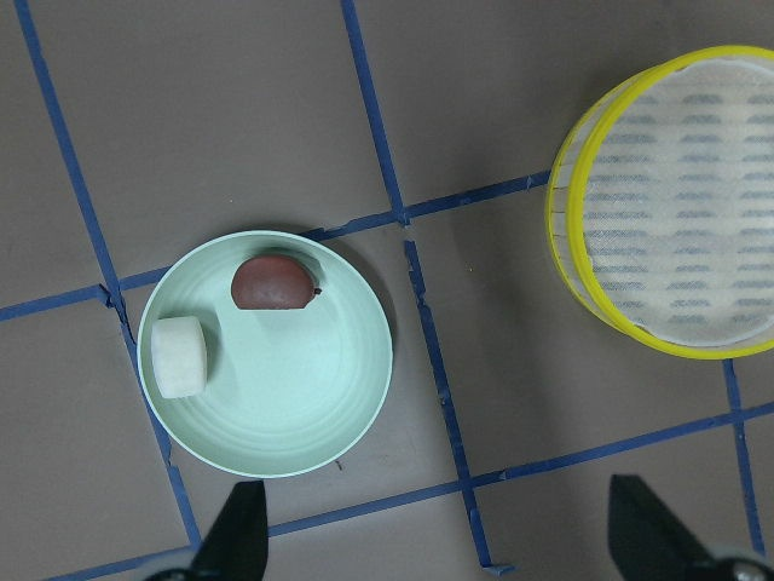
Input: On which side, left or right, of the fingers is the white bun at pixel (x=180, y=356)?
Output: Left.
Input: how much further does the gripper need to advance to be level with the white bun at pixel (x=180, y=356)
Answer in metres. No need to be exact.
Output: ~0.27 metres.
